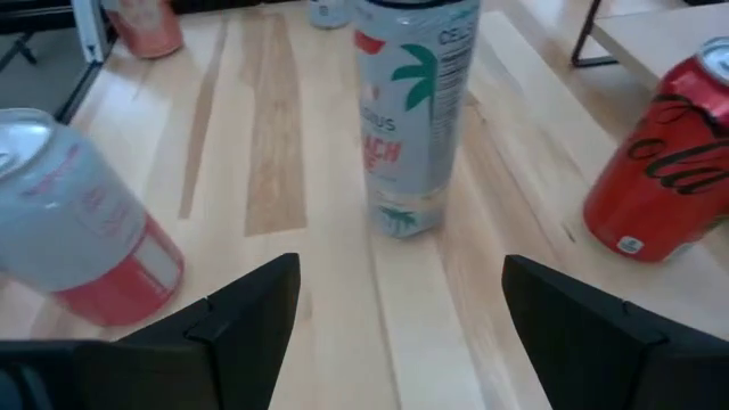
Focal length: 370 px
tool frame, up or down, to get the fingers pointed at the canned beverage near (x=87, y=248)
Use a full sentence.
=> In the gripper frame, pointing straight at the canned beverage near (x=87, y=248) requires the gripper to move down.
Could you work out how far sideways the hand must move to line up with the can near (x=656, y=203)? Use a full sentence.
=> The off-center distance of the can near (x=656, y=203) from the gripper centerline is 14.6 centimetres to the right.
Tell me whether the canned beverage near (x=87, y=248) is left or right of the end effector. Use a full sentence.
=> Aligning the TCP with the canned beverage near (x=87, y=248) requires a shift to the left.
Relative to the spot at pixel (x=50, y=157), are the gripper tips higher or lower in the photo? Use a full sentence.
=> The gripper tips are lower in the photo.
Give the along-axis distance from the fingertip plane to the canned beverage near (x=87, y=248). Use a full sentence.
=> Depth-wise, along the approach, the canned beverage near (x=87, y=248) lies in front of the fingers by 6.0 centimetres.
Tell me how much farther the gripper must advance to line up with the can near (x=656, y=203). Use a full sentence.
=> Looking down the gripper's axis, the fingertips are behind the can near (x=656, y=203) by 9.2 centimetres.
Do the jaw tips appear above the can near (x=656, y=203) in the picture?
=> No.
